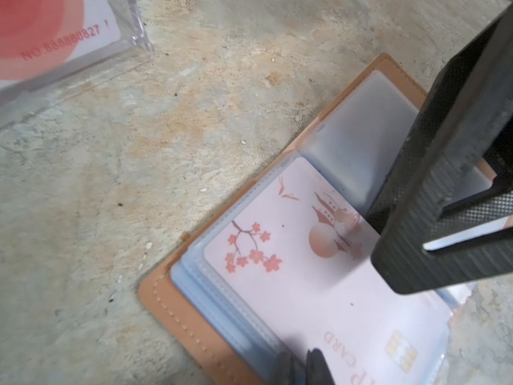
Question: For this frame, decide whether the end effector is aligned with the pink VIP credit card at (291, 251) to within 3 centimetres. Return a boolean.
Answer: true

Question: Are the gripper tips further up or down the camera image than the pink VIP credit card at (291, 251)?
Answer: The gripper tips are further down in the camera image.

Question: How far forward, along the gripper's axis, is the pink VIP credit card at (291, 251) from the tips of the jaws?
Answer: The pink VIP credit card at (291, 251) is 0.029 metres ahead.

